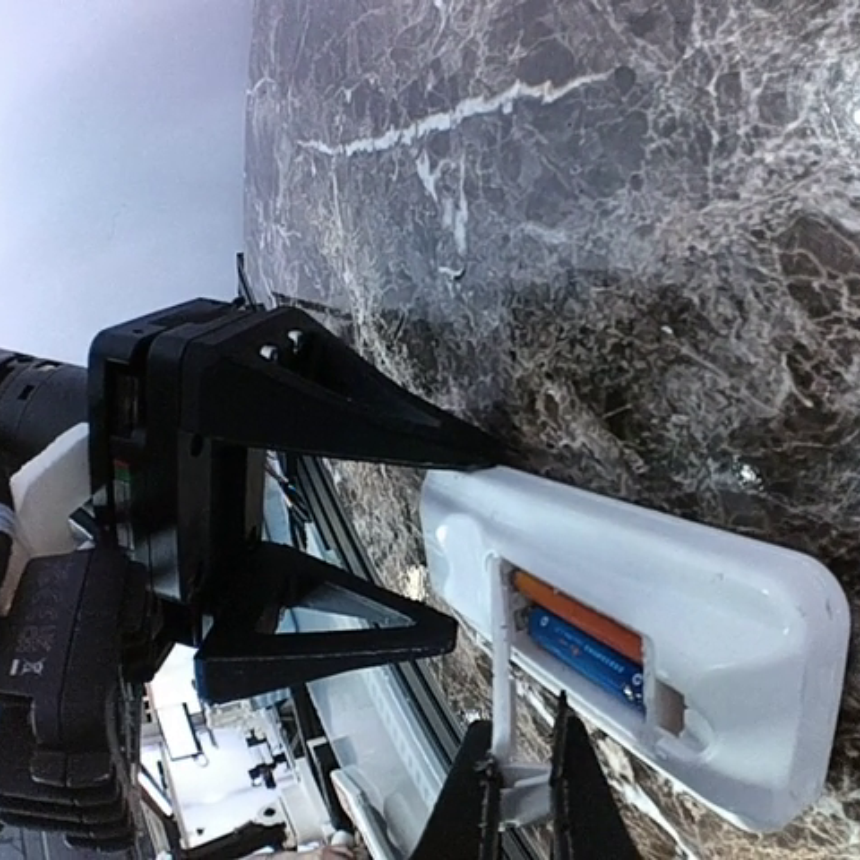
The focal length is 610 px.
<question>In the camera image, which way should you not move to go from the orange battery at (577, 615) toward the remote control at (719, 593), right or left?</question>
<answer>left</answer>
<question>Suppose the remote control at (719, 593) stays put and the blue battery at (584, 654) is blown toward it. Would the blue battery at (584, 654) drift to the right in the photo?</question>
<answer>yes</answer>
